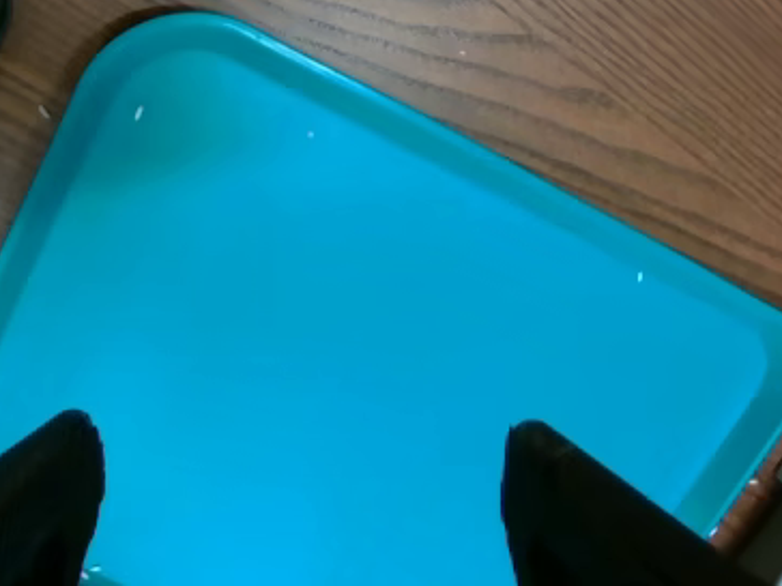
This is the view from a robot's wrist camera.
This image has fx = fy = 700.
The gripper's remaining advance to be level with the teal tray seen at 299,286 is 0.190 meters.
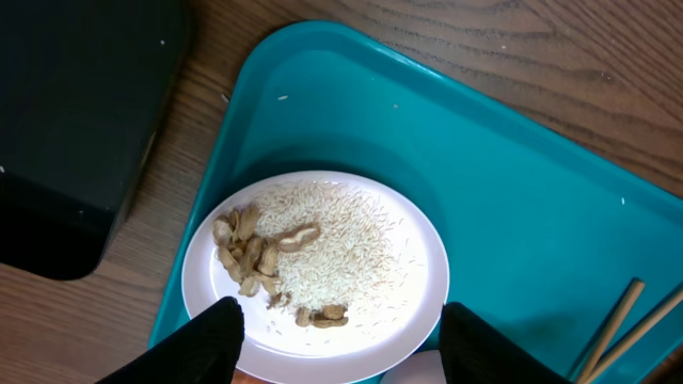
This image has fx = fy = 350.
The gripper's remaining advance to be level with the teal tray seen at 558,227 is 0.149 meters.
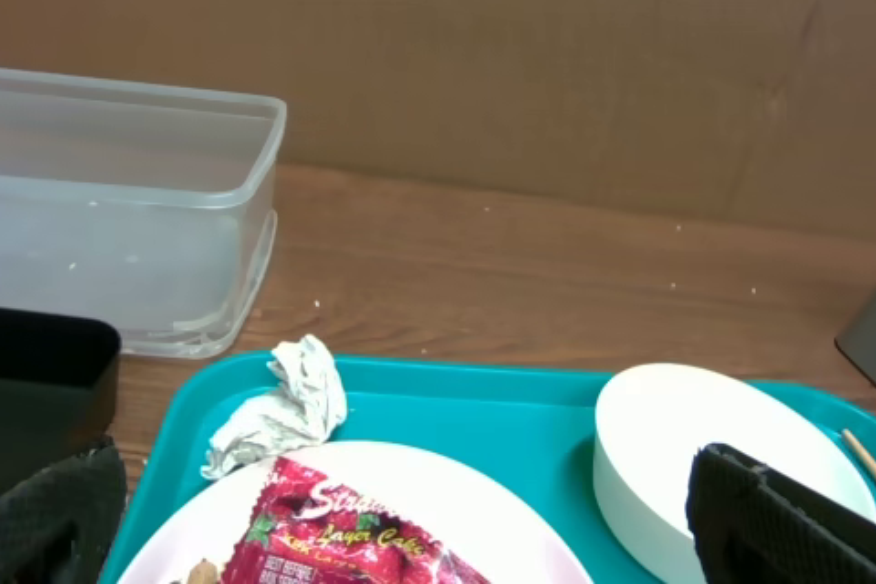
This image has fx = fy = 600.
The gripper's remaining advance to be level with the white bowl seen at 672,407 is 0.158 meters.
